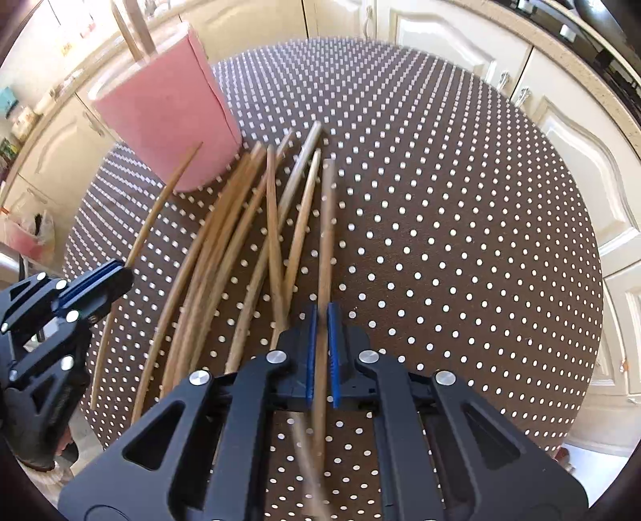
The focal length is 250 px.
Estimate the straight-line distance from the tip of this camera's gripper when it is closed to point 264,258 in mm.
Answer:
45

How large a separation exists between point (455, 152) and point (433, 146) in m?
0.018

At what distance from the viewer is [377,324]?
117 millimetres

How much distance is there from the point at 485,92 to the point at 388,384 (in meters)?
0.278

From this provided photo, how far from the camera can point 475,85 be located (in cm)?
18.2

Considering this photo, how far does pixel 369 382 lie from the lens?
0.069 metres

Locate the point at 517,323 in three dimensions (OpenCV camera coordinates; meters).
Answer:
(0.115, 0.045, 0.106)

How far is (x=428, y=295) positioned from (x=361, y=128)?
124 millimetres

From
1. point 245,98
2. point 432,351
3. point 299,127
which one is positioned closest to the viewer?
point 432,351

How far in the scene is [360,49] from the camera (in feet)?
0.708

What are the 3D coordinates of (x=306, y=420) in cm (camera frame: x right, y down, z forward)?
(-0.8, 8.7, 10.2)

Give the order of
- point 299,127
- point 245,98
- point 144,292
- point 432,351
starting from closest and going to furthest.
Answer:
point 432,351 → point 144,292 → point 299,127 → point 245,98

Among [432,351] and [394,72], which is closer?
[432,351]

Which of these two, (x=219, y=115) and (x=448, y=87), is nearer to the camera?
(x=219, y=115)

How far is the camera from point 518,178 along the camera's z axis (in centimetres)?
13.9

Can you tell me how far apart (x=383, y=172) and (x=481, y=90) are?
17.7 cm

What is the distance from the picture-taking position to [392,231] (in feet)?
0.440

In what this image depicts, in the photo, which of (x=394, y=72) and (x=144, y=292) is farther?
(x=394, y=72)

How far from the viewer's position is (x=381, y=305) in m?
0.122

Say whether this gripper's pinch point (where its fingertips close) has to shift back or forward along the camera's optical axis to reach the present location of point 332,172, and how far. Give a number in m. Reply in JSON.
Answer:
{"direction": "forward", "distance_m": 0.021}

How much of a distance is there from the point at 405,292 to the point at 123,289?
152 mm

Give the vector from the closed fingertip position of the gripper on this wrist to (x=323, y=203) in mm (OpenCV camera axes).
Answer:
(0, -62, 13)

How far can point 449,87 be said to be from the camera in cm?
18.0

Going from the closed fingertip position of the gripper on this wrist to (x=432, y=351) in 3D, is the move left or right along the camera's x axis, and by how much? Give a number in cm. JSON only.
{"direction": "right", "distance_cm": 5.5}

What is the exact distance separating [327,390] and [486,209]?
0.473ft

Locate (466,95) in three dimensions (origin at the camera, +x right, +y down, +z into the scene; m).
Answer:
(0.140, -0.146, 0.175)

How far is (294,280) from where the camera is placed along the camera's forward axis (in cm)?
12.9
